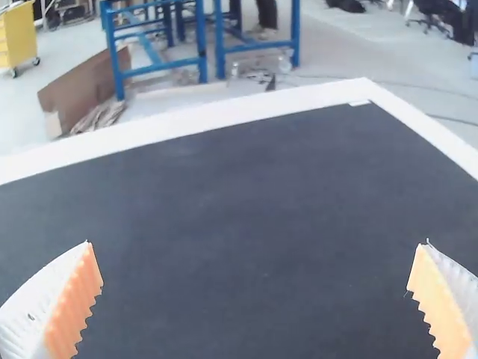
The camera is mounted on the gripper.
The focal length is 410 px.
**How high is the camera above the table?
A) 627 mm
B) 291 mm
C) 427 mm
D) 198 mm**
C

